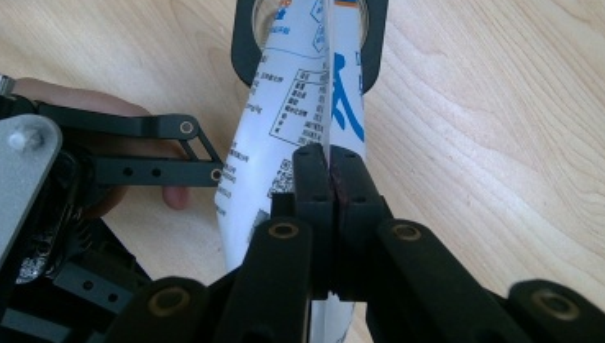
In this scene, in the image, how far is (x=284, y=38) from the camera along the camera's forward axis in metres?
0.128

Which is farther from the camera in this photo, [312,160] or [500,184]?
[500,184]

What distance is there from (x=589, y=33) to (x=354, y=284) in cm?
28.9

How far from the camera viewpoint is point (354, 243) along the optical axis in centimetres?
8.0

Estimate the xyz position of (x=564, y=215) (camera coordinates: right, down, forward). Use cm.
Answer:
(19.1, 3.2, 26.4)

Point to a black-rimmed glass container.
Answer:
(243, 40)

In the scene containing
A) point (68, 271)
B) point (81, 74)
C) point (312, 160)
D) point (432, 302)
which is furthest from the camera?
point (81, 74)

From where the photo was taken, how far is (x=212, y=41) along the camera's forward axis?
250 mm

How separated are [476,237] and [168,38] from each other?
0.264 meters

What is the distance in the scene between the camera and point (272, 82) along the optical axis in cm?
12.3

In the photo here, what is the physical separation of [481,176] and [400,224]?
21.4cm

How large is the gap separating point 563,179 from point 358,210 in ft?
0.839

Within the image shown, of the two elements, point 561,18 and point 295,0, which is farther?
point 561,18

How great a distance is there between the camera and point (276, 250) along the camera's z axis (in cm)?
6.7

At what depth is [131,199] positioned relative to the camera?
0.254 metres

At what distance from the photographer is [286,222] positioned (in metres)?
0.075

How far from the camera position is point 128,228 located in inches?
10.03

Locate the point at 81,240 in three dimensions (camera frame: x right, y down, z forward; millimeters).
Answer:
(-87, 27, 137)
